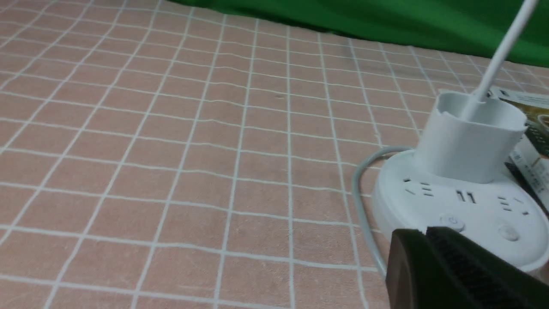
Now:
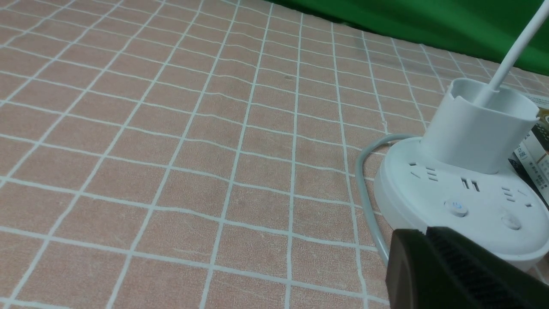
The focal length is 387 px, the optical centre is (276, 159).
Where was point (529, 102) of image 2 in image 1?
[516, 111]
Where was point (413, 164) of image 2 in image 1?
[407, 180]
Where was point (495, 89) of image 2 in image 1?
[481, 100]
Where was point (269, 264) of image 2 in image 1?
[272, 294]
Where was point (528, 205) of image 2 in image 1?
[525, 213]
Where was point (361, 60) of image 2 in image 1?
[351, 69]
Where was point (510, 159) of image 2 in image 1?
[506, 163]
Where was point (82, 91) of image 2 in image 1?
[78, 131]
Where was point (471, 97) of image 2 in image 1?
[457, 111]
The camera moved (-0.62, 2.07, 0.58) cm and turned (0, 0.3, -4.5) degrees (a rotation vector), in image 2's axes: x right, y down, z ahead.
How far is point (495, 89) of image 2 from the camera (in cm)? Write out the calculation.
Match in image 1: (481, 100)
Lens distortion: small
Without the rotation = (481, 100) rotated by (0, -0.3, 4.5) degrees = (482, 116)
Parallax in y = 116 − 89 = 27 px
Pixels from centre = 116 − 159 = -43 px
Depth = (focal length × move down − pixels from centre × move ahead) ÷ parallax = (387 × 2.07 − (-43) × 0.58) ÷ 27 = (801.09 − (-24.94)) ÷ 27 = 826.03 ÷ 27 = 30.6 cm
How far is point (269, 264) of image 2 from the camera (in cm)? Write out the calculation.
Match in image 1: (272, 294)
Lens distortion: small
Without the rotation = (272, 294) rotated by (0, -0.3, 4.5) degrees = (259, 293)
Parallax in y = 293 − 264 = 29 px
Pixels from centre = 293 − 159 = 134 px
Depth = (focal length × move down − pixels from centre × move ahead) ÷ parallax = (387 × 2.07 − 134 × 0.58) ÷ 29 = (801.09 − 77.72) ÷ 29 = 723.37 ÷ 29 = 24.9 cm
